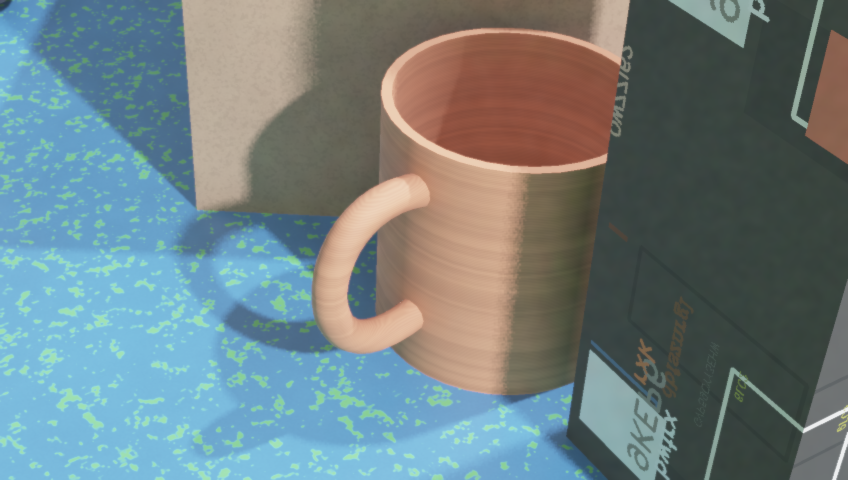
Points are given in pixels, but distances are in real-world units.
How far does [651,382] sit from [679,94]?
82mm

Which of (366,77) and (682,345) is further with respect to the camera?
(366,77)

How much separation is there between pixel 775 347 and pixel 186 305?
203 mm

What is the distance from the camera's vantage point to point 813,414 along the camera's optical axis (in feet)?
1.02

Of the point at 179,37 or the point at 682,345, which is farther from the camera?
the point at 179,37

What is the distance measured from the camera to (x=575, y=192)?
375 mm

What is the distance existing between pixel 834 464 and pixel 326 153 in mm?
207

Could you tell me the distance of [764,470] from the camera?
328 mm

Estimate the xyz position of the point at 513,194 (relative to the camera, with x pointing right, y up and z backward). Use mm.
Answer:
(24, 12, -372)

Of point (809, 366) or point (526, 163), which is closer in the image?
point (809, 366)

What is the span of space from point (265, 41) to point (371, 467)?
5.58 inches

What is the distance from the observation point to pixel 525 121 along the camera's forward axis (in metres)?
0.45

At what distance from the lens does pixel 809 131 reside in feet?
0.92

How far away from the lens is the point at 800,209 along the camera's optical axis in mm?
291

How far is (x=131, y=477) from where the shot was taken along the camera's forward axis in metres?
0.39

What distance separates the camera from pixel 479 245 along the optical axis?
0.39 meters

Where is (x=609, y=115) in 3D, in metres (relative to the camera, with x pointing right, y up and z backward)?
(0.057, 0.038, -0.427)
